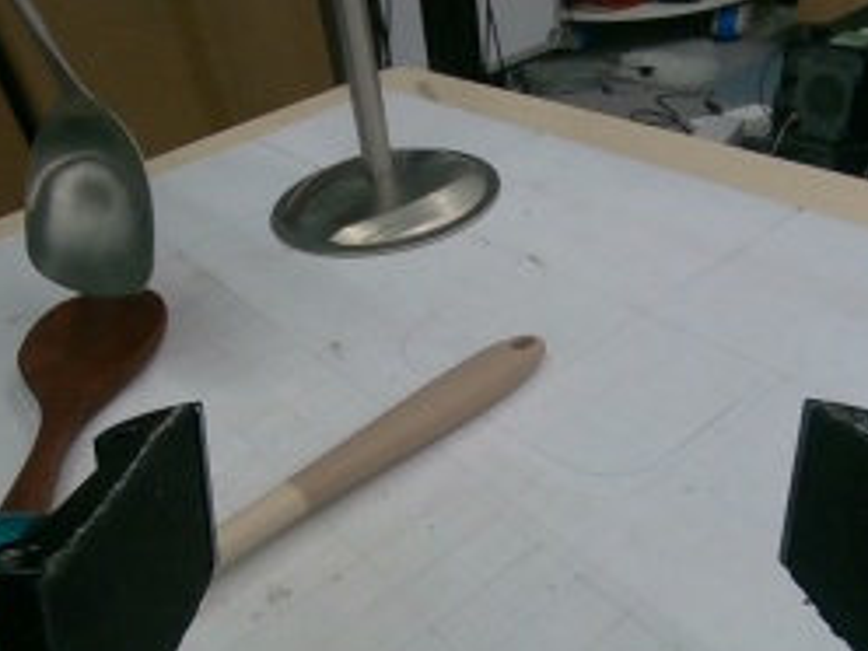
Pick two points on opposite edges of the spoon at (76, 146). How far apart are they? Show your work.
Physical size: about 4.3 cm
Edge pixels: (32, 148), (134, 144)
Size in pixels = sqrt((134 - 32)^2 + (148 - 144)^2) = 102 px
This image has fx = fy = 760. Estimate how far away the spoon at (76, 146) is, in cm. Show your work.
Distance = focal length * physical size / size in pixels = 760 * 4.3 / 102 = 32.0 cm
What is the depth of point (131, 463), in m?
0.08
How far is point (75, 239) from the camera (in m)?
0.32
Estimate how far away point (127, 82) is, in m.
1.68
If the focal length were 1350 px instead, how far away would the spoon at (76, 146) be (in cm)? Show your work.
Distance = focal length * physical size / size in pixels = 1350 * 4.3 / 102 = 56.9 cm
